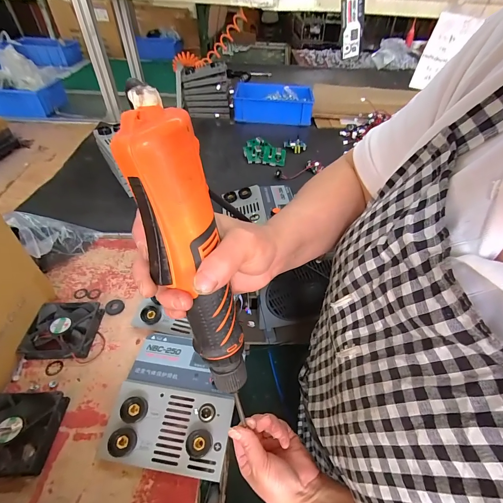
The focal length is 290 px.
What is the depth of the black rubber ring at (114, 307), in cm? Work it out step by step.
Edge pixels: (104, 307), (124, 307)
Real size ≈ 3.6 cm
Apparent size = 124 - 104 = 20 px
Distance from the camera = focal length · real size / apparent size = 290 · 3.6 / 20 = 52.2 cm
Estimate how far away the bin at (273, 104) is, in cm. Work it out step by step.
Edge pixels: (233, 100), (313, 105)
Real size ≈ 31.6 cm
Apparent size = √((313 - 233)² + (105 - 100)²) = 80 px
Distance from the camera = focal length · real size / apparent size = 290 · 31.6 / 80 = 114.5 cm
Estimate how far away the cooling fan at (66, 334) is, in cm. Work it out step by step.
Edge pixels: (19, 352), (103, 309)
Real size ≈ 15.2 cm
Apparent size = √((103 - 19)² + (352 - 309)²) = 94 px
Distance from the camera = focal length · real size / apparent size = 290 · 15.2 / 94 = 46.9 cm
